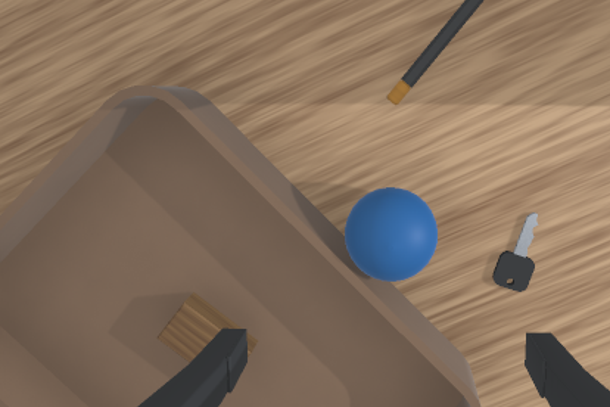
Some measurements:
> What lateral and vertical jog brings the TCP onto the line toward the pencil? Measure in inches.
1.6 right / 4.2 up
> Test item: indicate whether the block is located left or right of the gripper.
left
> Are the gripper fingertips closer than 10 in to the tray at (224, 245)? Yes or no?
yes
> can u tell if the key is left or right of gripper
right
> If the jaws kept going straight ahead, would they pass within 0.8 in of the point at (469, 239)? Yes or no?
no
> From the TCP, which is closer: the ball or the point at (475, 211)?
ball
> In this picture, how far from the camera is the block? Measure in inches. Number only.
10.4
